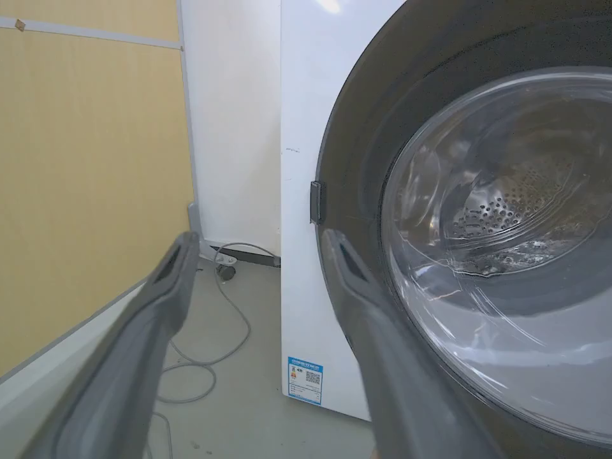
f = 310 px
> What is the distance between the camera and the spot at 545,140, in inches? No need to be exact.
About 16 in.
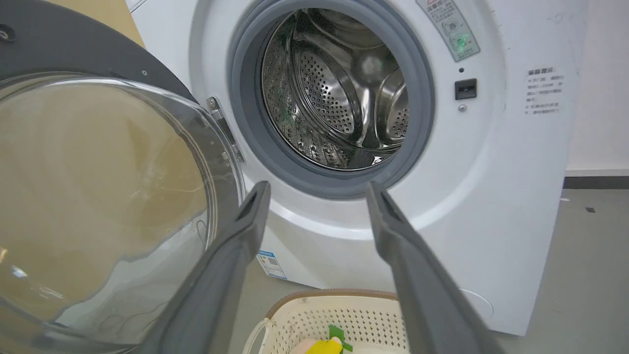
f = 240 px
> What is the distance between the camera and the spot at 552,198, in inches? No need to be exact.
About 11 in.
